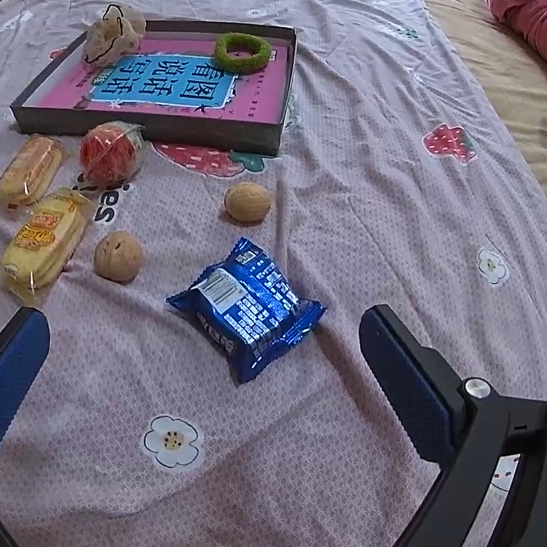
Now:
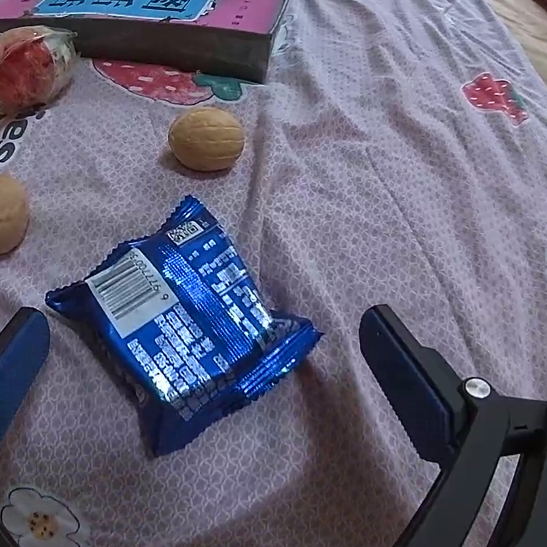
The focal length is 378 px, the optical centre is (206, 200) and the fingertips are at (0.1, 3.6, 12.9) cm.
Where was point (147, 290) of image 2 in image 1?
[230, 288]
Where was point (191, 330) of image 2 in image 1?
[256, 307]
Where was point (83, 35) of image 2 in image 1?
[145, 126]
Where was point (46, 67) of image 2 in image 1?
[130, 154]
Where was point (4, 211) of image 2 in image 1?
[131, 253]
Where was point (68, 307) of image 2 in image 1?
[184, 304]
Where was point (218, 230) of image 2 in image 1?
[264, 255]
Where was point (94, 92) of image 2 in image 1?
[161, 170]
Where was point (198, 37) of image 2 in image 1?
[229, 126]
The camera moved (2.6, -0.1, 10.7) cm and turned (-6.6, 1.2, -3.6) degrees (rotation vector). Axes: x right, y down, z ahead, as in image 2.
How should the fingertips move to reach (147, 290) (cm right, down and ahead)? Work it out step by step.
In image 1: (230, 288)
Lens distortion: small
With the camera's turn undone = (230, 288) rotated by (6.6, -1.2, 3.6) degrees = (218, 244)
Disparity in x = 218 - 147 = 71 px
Pixels from centre = 218 - 206 = 12 px
Depth = (focal length · move right - pixels from centre · move ahead) / disparity = (378 · 2.6 - 12 · 10.7) / 71 = (982.8 - 128.4) / 71 = 854.4 / 71 = 12.0 cm
Right of the camera = (x - centre x) · depth / focal length = (147 - 206) · 12.0 / 378 = -1.9 cm
Down from the camera = (y - centre y) · depth / focal length = (290 - 200) · 12.0 / 378 = 2.9 cm
Offset = (right, down, depth) - fingertips = (-1.9, 2.9, 12.0) - (0.1, 3.6, 12.9) = (-2.0, -0.7, -0.9) cm
If I closed now, would that point be between the fingertips? maybe
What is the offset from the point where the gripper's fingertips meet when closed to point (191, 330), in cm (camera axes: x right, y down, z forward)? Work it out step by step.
In image 1: (256, 307)
Lens distortion: small
With the camera's turn undone = (256, 307) rotated by (6.6, -1.2, 3.6) degrees = (242, 264)
Disparity in y = 264 - 330 = -66 px
Pixels from centre = 264 - 200 = 64 px
Depth = (focal length · move down - pixels from centre · move ahead) / disparity = (378 · (-0.1) - 64 · 10.7) / (-66) = (-37.8 - 684.8) / (-66) = -722.6 / (-66) = 10.9 cm
Right of the camera ≈ -0.5 cm
Down from the camera ≈ 4.0 cm
Offset = (right, down, depth) - fingertips = (-0.5, 4.0, 10.9) - (0.1, 3.6, 12.9) = (-0.6, 0.4, -2.0) cm
If I closed now, would that point be between the fingertips? yes
